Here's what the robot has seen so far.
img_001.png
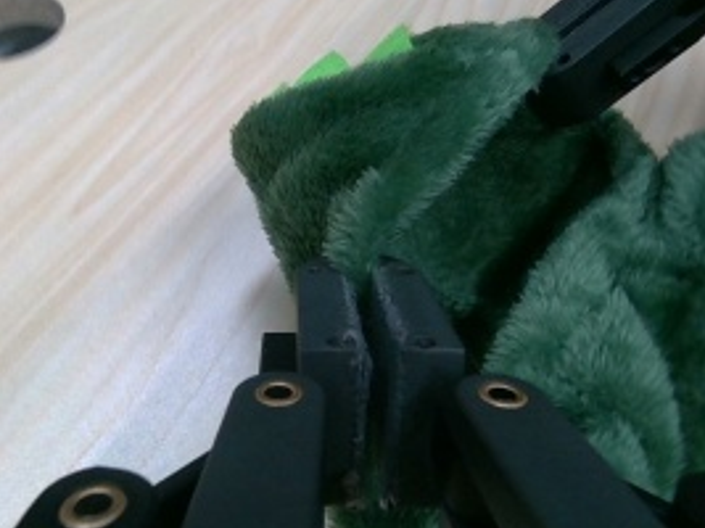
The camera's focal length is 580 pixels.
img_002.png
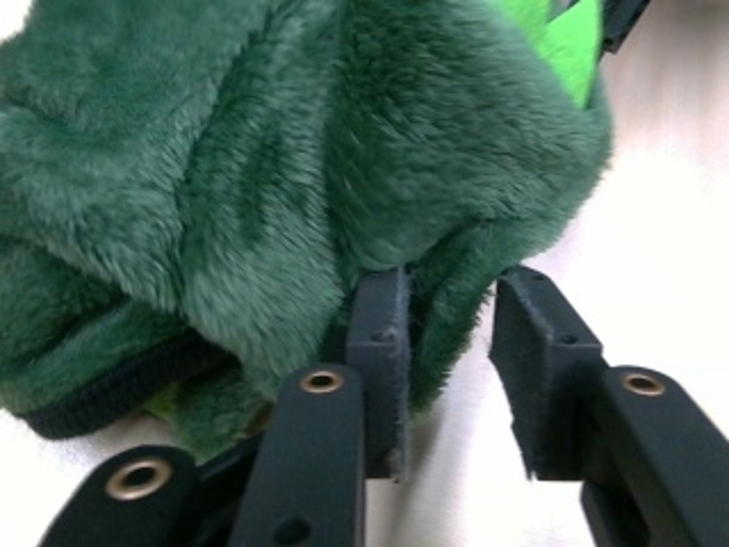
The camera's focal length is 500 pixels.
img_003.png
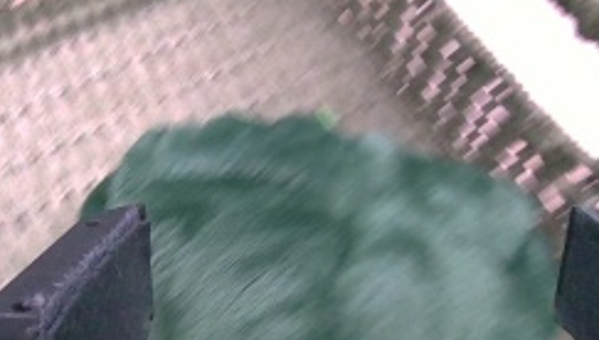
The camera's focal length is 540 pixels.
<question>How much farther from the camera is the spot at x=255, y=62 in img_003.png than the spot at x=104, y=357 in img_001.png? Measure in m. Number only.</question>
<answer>0.105</answer>
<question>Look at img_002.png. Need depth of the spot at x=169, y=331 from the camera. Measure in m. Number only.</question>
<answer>0.103</answer>
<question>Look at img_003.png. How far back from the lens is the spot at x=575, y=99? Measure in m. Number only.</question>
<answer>0.259</answer>
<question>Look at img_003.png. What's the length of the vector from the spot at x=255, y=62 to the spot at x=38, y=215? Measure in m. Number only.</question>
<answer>0.120</answer>
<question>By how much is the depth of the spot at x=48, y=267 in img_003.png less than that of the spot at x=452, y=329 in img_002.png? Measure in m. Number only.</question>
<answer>0.020</answer>
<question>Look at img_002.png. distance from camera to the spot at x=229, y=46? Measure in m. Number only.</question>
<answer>0.099</answer>
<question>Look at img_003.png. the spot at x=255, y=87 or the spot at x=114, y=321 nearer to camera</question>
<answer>spot at x=114, y=321</answer>
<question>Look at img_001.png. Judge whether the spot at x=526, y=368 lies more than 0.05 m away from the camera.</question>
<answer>Yes</answer>
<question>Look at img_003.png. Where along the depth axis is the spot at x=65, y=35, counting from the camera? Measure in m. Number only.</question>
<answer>0.273</answer>
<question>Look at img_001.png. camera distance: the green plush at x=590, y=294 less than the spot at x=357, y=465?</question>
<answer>No</answer>
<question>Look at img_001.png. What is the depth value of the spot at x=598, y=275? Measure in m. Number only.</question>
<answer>0.118</answer>
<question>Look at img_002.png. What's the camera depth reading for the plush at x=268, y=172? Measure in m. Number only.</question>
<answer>0.099</answer>
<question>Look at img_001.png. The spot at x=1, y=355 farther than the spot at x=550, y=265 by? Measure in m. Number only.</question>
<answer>0.034</answer>
